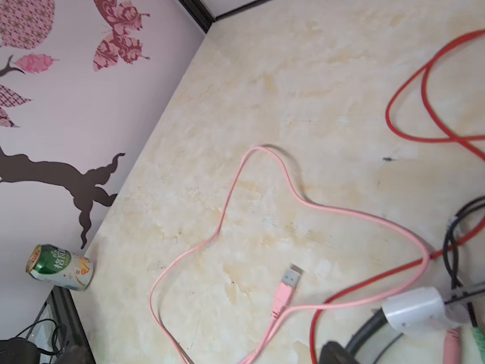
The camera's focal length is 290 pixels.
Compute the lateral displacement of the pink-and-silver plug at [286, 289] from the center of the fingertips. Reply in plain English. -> Something like 9.0 cm right.
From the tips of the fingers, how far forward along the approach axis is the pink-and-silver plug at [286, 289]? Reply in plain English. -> 15.9 cm.
